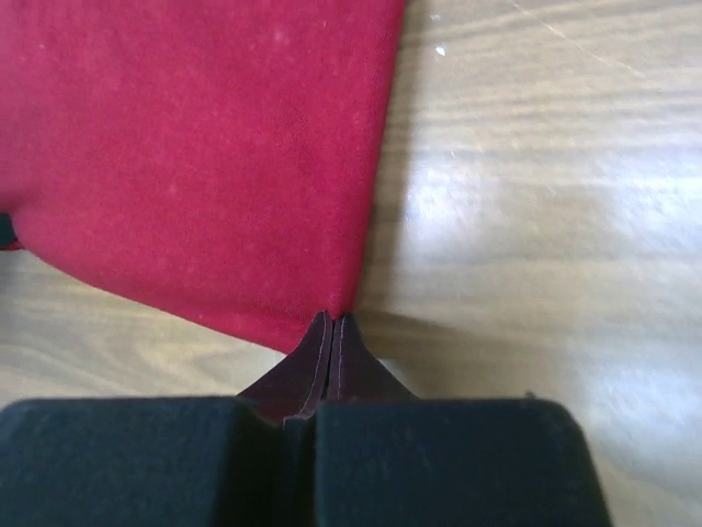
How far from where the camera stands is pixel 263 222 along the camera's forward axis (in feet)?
0.541

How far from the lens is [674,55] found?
114 millimetres

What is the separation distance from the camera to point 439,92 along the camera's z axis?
0.464 feet

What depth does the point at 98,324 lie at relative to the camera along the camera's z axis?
223mm

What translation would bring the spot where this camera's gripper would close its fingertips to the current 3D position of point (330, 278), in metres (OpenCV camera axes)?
(-0.002, -0.015, 0.006)

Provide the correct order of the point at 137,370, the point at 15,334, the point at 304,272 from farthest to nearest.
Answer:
the point at 15,334, the point at 137,370, the point at 304,272

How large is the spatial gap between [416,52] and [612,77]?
0.197 ft

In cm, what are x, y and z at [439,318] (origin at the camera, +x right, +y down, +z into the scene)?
(2.9, 1.8, 14.7)

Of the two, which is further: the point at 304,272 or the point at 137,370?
the point at 137,370

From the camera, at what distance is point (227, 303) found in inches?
6.83

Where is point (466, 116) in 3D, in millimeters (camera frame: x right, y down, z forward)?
(36, -48, 138)

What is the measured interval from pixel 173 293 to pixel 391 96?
0.120m

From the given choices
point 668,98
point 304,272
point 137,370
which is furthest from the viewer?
point 137,370

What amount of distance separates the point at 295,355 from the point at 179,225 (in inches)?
4.10

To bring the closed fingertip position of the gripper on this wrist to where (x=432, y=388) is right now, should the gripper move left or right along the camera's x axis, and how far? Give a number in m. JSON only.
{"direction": "right", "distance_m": 0.033}

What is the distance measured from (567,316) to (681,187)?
0.046 m

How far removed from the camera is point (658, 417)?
0.399 feet

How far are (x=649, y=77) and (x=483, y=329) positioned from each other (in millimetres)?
86

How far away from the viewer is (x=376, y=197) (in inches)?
6.03

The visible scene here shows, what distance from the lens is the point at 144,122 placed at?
0.187m

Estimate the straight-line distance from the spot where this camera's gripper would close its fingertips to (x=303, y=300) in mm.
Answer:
18

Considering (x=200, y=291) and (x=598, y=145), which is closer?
(x=598, y=145)

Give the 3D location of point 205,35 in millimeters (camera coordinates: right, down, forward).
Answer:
(-59, -91, 169)

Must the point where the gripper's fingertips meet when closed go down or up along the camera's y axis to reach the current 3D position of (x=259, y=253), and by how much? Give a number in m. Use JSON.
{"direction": "up", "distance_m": 0.025}

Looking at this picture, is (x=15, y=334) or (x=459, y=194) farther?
(x=15, y=334)

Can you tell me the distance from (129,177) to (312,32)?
0.104 m

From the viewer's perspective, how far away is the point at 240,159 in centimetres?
16.7
